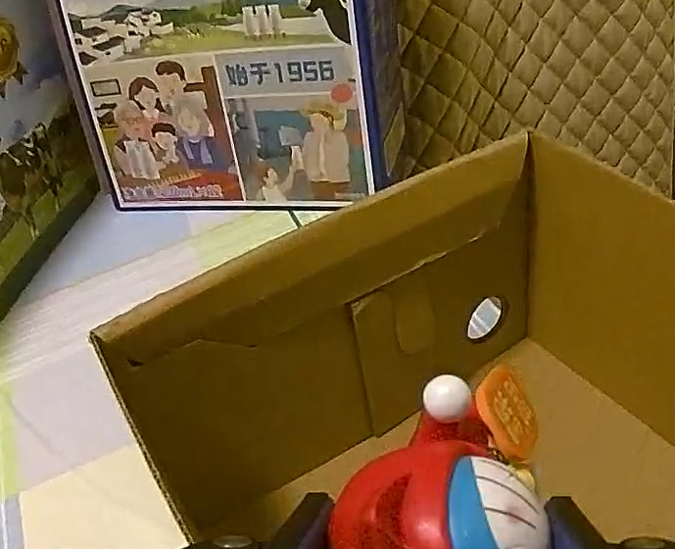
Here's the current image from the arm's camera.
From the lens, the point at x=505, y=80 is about 25.3 in away.
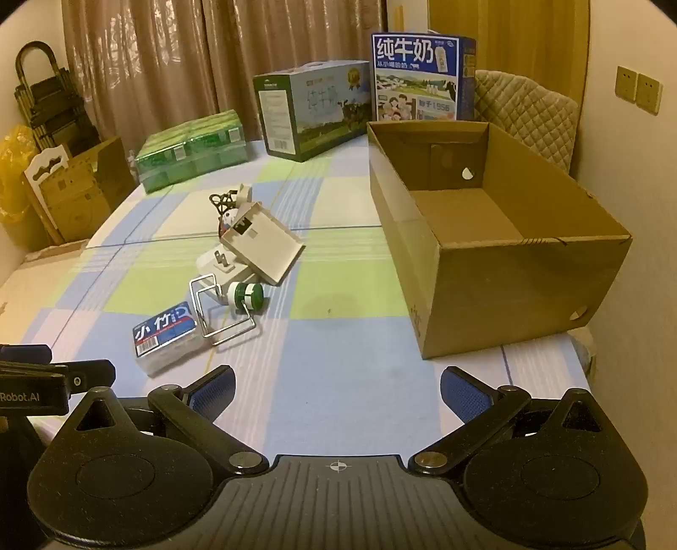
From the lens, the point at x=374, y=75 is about 24.6 in away.
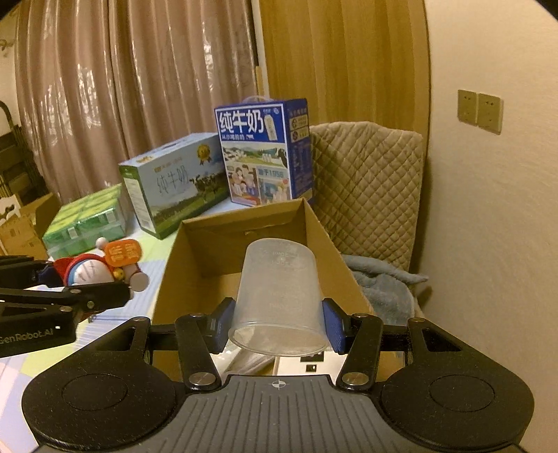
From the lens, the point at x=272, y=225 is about 17.4 in away.
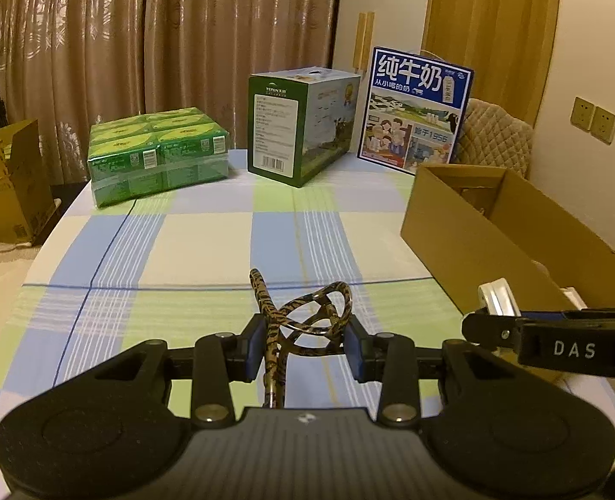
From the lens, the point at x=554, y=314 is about 6.6 in away.
